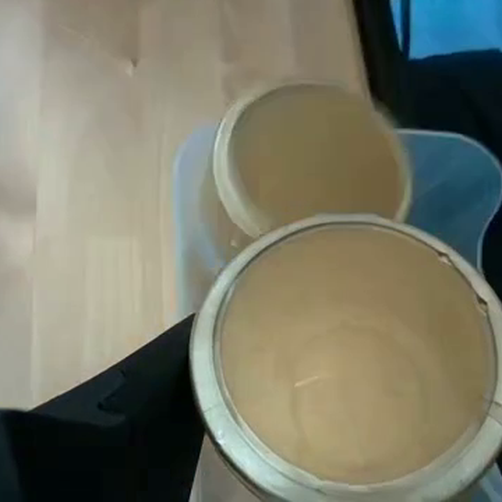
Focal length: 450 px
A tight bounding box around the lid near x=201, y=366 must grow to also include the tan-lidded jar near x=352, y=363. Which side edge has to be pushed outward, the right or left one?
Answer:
Right
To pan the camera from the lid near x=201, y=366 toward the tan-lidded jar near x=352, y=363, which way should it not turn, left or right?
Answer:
Left
